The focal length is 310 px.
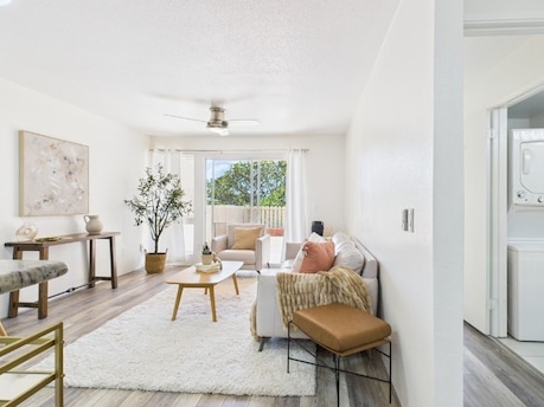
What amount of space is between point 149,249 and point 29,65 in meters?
3.62

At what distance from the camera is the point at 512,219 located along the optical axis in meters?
2.73

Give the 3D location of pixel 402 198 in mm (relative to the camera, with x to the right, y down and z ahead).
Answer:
(769, -34, 1766)

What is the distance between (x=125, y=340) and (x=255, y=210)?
3415 mm

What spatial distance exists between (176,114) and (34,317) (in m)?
2.81

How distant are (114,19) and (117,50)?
48cm

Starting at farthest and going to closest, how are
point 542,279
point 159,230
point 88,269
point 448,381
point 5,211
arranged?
point 159,230 > point 88,269 > point 5,211 > point 542,279 > point 448,381

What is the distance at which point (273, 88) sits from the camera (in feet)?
10.6

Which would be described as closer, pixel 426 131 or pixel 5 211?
pixel 426 131

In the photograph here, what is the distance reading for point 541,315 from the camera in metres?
2.51

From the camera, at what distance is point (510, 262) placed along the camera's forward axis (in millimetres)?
2656

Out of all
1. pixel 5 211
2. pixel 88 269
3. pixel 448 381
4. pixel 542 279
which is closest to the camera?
pixel 448 381

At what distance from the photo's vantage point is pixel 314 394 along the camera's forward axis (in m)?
2.00

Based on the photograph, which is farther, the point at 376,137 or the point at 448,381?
the point at 376,137

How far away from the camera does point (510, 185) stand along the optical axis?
264 centimetres

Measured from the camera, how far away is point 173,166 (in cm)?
592

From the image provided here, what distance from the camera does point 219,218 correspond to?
19.8 feet

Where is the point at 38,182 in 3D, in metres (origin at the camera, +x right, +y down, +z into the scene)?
(-2.62, -0.24, 3.79)

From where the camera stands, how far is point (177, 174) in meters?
5.90

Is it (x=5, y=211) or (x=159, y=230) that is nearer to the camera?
(x=5, y=211)

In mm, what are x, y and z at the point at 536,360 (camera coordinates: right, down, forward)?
(2044, 1209, 2265)

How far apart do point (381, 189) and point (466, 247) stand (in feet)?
4.41

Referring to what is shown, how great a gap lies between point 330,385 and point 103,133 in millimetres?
4557
